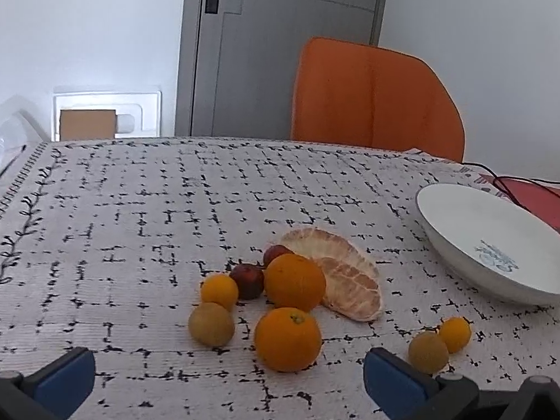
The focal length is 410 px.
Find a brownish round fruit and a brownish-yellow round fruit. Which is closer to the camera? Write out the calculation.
Brownish round fruit: pixel (246, 275), depth ≈ 28.2 cm
Brownish-yellow round fruit: pixel (212, 327), depth ≈ 23.9 cm
Comparison: 23.9 < 28.2
Closer: brownish-yellow round fruit
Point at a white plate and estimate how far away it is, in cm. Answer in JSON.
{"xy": [491, 240], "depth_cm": 39.4}
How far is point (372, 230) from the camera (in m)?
0.38
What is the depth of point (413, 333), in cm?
27.1
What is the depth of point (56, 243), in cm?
31.4
